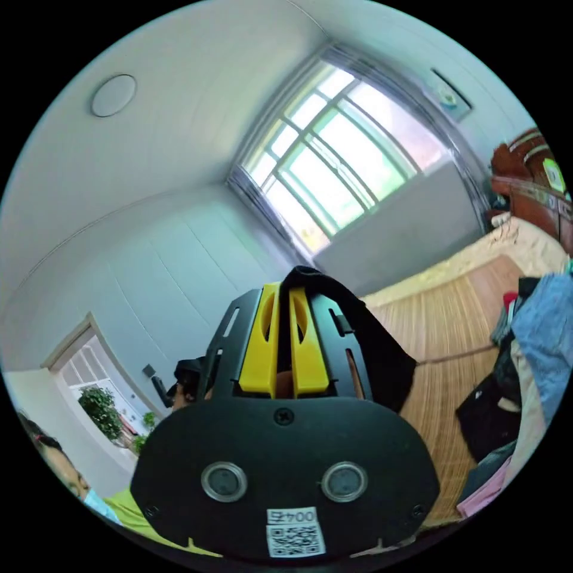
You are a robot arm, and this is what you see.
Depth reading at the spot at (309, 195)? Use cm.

That's 209cm.

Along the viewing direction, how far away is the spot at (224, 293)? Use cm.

185cm from the camera.

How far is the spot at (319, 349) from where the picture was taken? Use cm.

The spot at (319, 349) sits about 7cm away.

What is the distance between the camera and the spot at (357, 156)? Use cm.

Close to 142cm.

